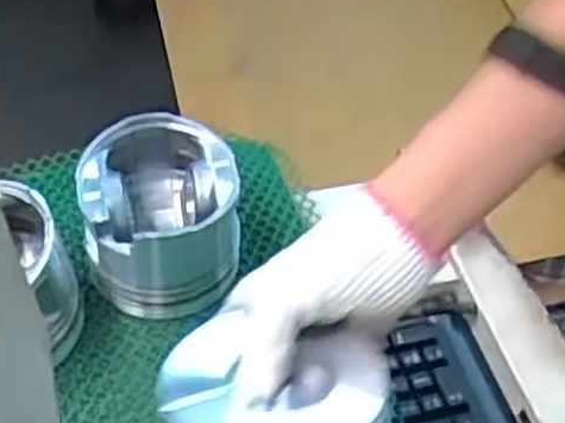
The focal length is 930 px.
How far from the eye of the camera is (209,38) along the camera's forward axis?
59.61 inches

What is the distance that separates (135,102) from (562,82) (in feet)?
6.884

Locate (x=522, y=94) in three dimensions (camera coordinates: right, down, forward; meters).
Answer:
(0.123, -0.060, 0.485)

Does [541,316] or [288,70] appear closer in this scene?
[541,316]

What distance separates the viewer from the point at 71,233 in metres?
0.705

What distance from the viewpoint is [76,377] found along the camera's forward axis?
63.0 cm

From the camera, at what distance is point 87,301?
674 millimetres

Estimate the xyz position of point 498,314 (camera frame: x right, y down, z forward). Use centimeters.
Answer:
(17.2, 8.2, 75.8)

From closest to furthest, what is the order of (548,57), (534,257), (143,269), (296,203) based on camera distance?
(548,57) → (143,269) → (296,203) → (534,257)

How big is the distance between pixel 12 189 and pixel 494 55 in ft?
1.084

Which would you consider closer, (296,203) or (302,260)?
(302,260)

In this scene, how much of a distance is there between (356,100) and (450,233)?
1155mm

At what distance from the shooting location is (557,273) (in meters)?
1.242

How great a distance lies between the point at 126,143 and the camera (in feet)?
2.169

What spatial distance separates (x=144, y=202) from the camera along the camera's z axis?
0.680 metres

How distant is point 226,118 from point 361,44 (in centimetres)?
26.5

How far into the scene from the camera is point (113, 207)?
0.618 meters

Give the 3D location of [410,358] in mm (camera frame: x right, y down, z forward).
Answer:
(98, 112, 723)

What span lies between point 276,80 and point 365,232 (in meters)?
1.121

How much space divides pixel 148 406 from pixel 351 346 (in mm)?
175

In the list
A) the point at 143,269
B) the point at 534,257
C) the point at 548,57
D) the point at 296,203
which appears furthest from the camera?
the point at 534,257

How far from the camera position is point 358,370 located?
1.687 feet
